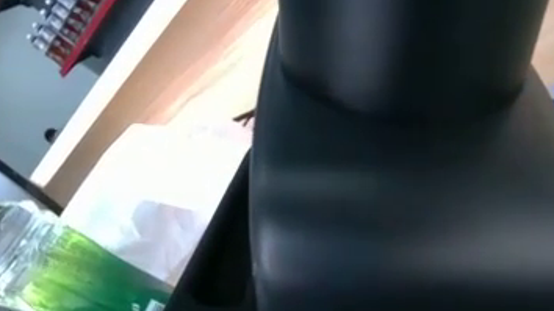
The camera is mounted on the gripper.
Q1. Tell me the distance from the camera to the bottle located at 33,275.
A. 54 mm
B. 99 mm
C. 339 mm
D. 183 mm
A1. C. 339 mm

Q2. Find the depth of the bag located at 143,189.
A. 232 mm
B. 399 mm
A2. B. 399 mm

Q3. Judging from the image, how far is the bottle located at 33,275 from the bag located at 143,189?
A. 95 mm
B. 18 mm
C. 31 mm
D. 55 mm
A3. A. 95 mm

Q4. From the camera's point of view, is the spot at pixel 88,300 or the spot at pixel 115,28 farther away?
A. the spot at pixel 88,300
B. the spot at pixel 115,28
A4. B. the spot at pixel 115,28

Q5. In three-dimensional space, how far apart are the spot at pixel 210,144 and the spot at pixel 100,39?
A. 2433 mm
B. 1158 mm
C. 1679 mm
D. 799 mm
A5. A. 2433 mm

Q6. Looking at this photo, what's the depth of the spot at pixel 107,291?
A. 192 mm
B. 354 mm
C. 655 mm
D. 1212 mm
A6. B. 354 mm

